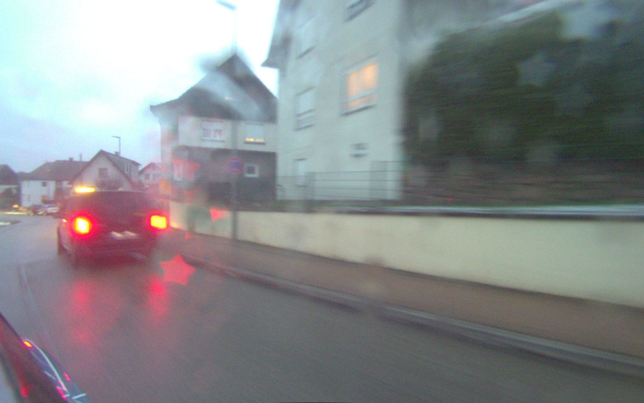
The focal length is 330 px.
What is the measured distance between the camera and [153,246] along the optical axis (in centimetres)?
771

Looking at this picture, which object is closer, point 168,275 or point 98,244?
point 98,244

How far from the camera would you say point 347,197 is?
37.0 feet

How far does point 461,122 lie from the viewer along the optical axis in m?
7.59

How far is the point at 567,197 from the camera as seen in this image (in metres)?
6.37

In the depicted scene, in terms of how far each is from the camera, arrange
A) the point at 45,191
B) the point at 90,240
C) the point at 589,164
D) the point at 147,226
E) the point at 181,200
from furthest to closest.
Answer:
the point at 45,191, the point at 181,200, the point at 147,226, the point at 90,240, the point at 589,164

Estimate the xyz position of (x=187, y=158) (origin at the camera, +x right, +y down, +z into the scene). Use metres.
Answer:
(-6.26, -1.99, 16.20)

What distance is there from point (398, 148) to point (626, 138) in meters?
4.57

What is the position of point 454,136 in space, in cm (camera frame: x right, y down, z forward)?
(319, -143, 775)

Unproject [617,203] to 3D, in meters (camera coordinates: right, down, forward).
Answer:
(5.25, 0.05, 5.84)

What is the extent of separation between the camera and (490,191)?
24.3 feet

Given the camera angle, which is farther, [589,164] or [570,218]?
[589,164]

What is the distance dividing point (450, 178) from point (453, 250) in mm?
2752

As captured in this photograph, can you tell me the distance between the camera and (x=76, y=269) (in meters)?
7.71

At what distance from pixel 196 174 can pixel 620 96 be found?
50.7 ft

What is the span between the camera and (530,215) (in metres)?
5.21

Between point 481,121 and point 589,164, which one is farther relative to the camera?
point 481,121

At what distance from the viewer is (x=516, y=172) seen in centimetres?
704

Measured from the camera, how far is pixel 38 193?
196 feet

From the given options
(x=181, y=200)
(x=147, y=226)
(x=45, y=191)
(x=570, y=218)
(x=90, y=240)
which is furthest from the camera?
(x=45, y=191)

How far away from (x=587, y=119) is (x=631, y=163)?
1025 mm

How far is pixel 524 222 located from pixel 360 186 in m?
5.81

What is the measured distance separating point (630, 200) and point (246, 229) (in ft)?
32.3
